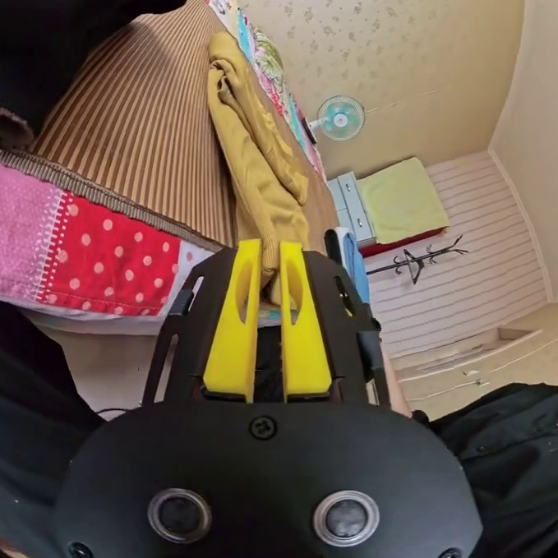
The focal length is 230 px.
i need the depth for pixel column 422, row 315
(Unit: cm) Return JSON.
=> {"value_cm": 284.5}
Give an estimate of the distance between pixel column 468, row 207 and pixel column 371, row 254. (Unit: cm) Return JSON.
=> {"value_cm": 168.8}
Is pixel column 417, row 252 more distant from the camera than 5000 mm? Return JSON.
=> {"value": false}
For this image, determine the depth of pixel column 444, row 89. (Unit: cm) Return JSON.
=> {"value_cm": 153.9}
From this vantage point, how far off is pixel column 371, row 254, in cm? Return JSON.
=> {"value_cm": 304.5}
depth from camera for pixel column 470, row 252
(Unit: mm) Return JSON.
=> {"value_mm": 2580}
